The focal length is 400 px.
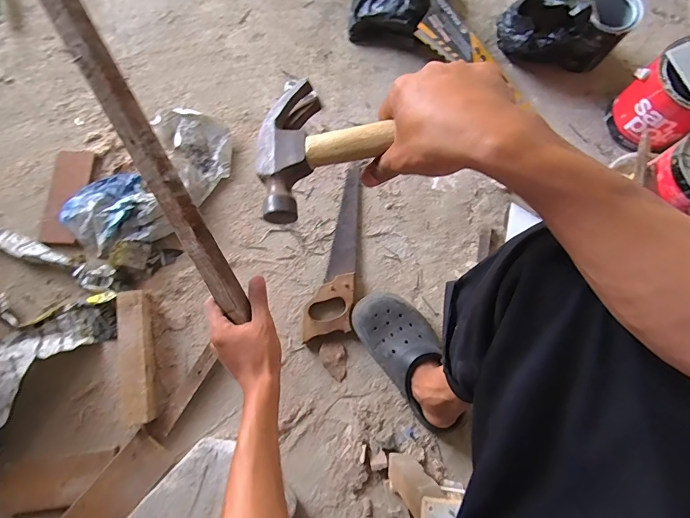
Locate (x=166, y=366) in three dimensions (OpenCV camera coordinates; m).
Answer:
(-0.347, 0.209, 0.765)

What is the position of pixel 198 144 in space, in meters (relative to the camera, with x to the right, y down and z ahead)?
(-0.306, -0.238, 0.828)

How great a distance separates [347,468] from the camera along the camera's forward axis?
71.6cm

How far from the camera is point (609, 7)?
79.5cm

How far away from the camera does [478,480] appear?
42.1 cm

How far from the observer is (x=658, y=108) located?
73.3 centimetres

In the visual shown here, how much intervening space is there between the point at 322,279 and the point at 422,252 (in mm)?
207

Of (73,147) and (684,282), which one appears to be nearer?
(684,282)

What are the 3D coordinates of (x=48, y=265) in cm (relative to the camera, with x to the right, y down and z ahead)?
(-60.1, 1.4, 79.7)

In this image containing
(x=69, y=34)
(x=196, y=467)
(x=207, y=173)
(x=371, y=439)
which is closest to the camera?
(x=69, y=34)

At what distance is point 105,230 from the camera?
2.552 ft

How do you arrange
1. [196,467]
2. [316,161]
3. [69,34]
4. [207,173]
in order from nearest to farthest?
[316,161], [69,34], [196,467], [207,173]

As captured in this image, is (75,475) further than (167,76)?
No

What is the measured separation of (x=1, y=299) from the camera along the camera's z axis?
765 millimetres

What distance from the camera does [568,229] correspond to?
260 millimetres

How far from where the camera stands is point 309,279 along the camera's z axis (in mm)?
794

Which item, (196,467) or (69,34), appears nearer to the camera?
(69,34)

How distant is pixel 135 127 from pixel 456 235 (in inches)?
23.76

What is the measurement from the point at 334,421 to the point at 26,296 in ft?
2.17

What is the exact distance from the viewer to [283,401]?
74.3 centimetres

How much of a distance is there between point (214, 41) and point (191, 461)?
0.86 m

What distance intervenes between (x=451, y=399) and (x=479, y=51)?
69.3cm

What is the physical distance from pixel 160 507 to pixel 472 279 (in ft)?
2.03
